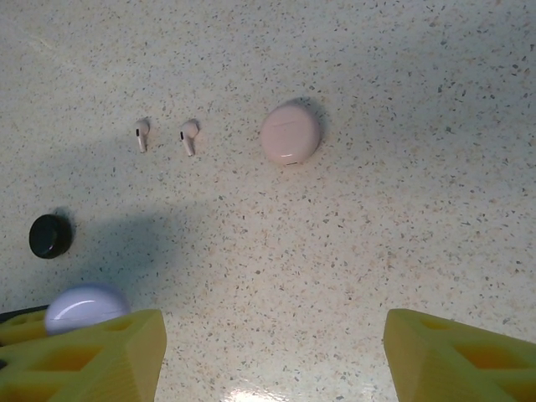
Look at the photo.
(1) What distance separates the closed pink round case at 291,133 from the small black round case at 49,235? (in centimeters) A rough figure will do. Use a full sentence.
Solution: As the crow flies, the closed pink round case at 291,133 to the small black round case at 49,235 is 28 centimetres.
(2) Teleop here, how wide is the small black round case at 49,235 so I can set the jaws? (in centimeters) A rough figure will do. Use a full sentence.
Solution: The physical width of the small black round case at 49,235 comes out to 5 centimetres.
(3) what is distance of the small black round case at 49,235 to the camera
(in centimeters) A rough figure will do. Use a full sentence.
Solution: The camera's distance to the small black round case at 49,235 comes out to 35 centimetres.
(4) Which one is closer up, the purple case at 85,306 or the closed pink round case at 291,133? Use a full sentence.
Solution: When the purple case at 85,306 and the closed pink round case at 291,133 are compared by distance to the camera, the closer is the purple case.
